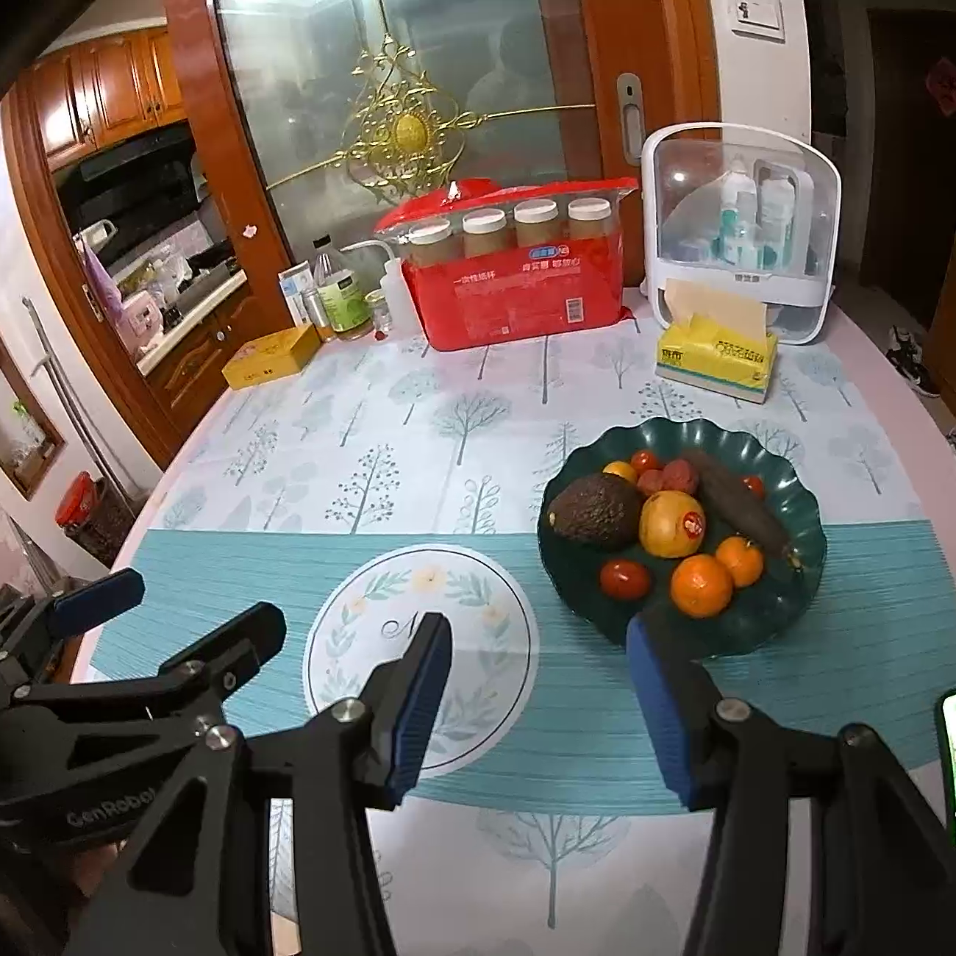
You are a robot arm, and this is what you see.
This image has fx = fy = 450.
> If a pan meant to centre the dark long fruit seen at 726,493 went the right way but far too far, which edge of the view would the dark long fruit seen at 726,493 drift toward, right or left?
left
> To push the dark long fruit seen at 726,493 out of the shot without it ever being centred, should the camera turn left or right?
left
